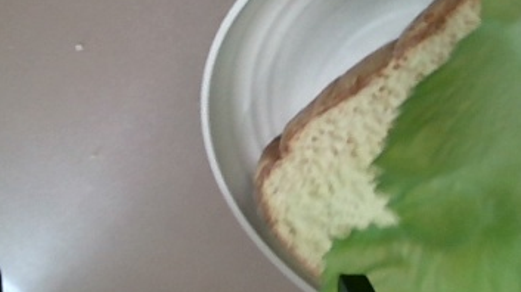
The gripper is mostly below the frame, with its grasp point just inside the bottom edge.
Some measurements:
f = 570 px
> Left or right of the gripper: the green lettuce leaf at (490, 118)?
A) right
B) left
A
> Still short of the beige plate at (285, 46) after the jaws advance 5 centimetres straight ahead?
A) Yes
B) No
A
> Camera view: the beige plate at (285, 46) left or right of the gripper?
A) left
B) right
B
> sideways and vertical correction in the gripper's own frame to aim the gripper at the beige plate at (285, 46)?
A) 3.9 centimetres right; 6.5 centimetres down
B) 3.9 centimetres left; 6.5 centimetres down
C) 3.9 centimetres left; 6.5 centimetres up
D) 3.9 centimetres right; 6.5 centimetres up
D
